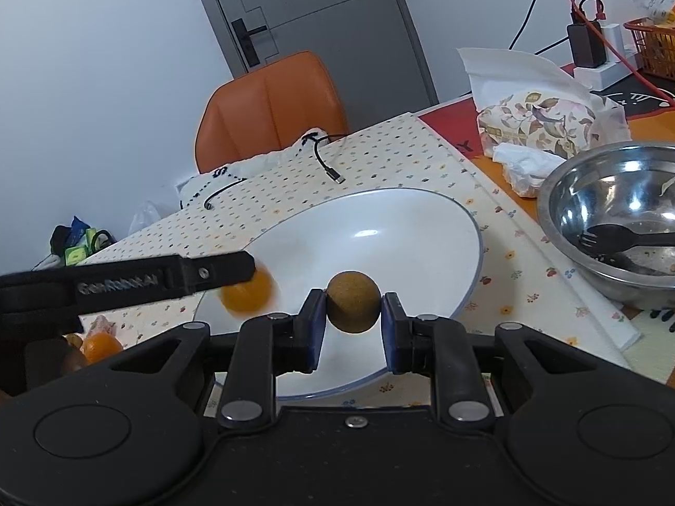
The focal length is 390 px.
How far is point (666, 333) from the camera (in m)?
0.153
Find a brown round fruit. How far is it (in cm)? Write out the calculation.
Position in the image: (352, 291)
Edge pixels: (353, 271), (353, 333)
Apparent span = 333 - 271 = 62 px
Physical span: about 2.2 cm
Depth = focal length * physical span / apparent span = 390 * 2.2 / 62 = 13.8 cm
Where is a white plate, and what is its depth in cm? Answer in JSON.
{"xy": [416, 242], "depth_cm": 29.0}
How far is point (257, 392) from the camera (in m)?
0.062
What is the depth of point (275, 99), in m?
1.027
